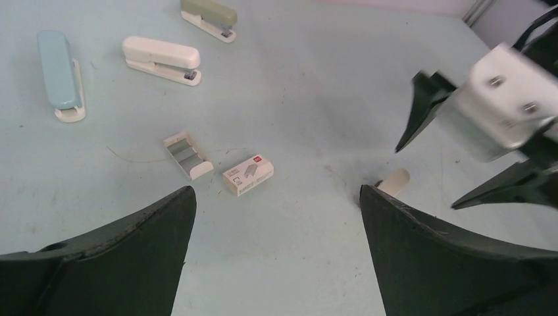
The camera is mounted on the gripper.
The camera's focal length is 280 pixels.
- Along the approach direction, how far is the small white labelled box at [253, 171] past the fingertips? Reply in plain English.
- Along the tool axis, the small white labelled box sits beyond the tool tip by 11.8 centimeters.
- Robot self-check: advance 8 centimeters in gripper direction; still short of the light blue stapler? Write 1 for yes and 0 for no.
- 1
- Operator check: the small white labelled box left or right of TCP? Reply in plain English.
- The side of the gripper that the small white labelled box is on is the left.
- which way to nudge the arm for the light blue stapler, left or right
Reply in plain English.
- Aligning the TCP with the light blue stapler requires a shift to the left.
